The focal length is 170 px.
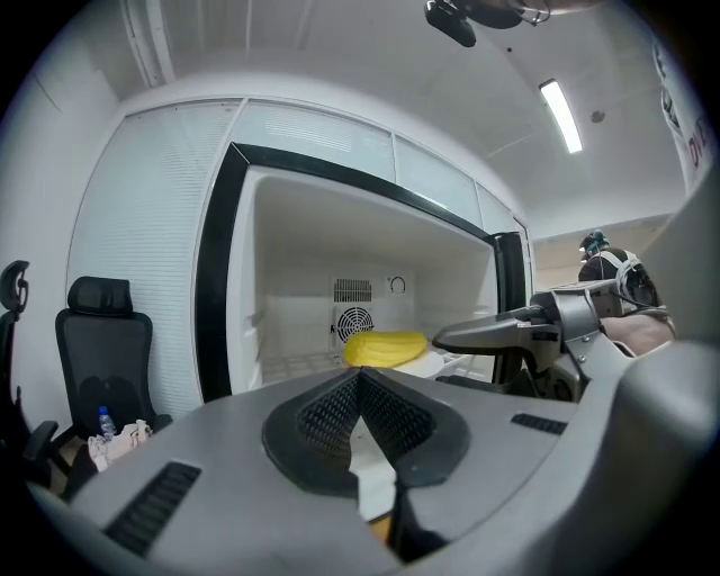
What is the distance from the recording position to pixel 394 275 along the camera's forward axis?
1.324 ft

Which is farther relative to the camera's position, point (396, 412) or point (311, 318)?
point (311, 318)

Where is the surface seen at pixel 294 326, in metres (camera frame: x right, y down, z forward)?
(-0.119, 0.074, 0.290)

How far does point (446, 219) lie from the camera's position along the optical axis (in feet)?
0.620

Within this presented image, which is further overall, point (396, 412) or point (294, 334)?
point (294, 334)

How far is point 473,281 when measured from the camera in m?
0.288

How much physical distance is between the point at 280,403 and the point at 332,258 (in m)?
0.277

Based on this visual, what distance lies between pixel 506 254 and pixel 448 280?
0.127m

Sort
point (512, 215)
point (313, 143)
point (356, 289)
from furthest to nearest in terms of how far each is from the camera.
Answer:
point (512, 215) → point (313, 143) → point (356, 289)

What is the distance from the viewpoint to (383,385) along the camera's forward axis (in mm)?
83

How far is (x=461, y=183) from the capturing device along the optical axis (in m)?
1.390

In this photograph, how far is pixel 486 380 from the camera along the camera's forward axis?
246 mm

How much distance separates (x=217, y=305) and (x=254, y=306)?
50 mm

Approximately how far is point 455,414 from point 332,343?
289 millimetres

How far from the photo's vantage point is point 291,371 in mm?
210

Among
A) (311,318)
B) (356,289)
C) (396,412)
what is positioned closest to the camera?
(396,412)

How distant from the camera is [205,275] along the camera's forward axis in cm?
8.1

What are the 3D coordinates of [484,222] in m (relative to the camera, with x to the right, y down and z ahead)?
(1.322, -0.682, 1.511)

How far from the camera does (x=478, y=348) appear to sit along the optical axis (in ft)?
0.403

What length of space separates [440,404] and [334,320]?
27.9cm

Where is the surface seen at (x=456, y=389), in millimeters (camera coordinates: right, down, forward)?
(48, 52, 70)

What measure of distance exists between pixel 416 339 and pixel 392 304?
159 millimetres

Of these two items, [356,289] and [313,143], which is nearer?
[356,289]
